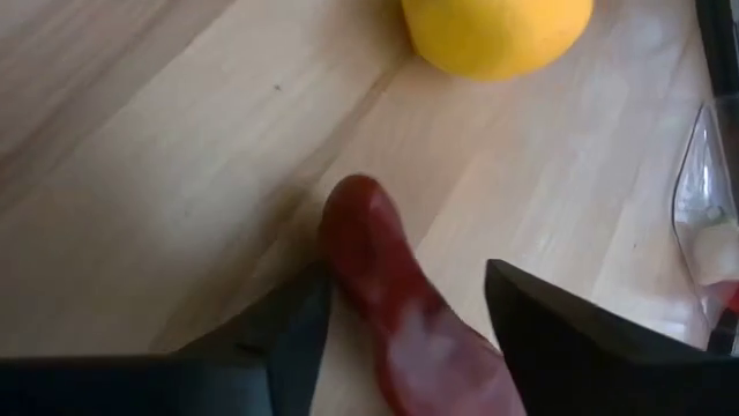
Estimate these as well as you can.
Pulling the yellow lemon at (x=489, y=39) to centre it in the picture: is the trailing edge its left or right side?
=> right
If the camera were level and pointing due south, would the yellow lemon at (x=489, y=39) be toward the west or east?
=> west
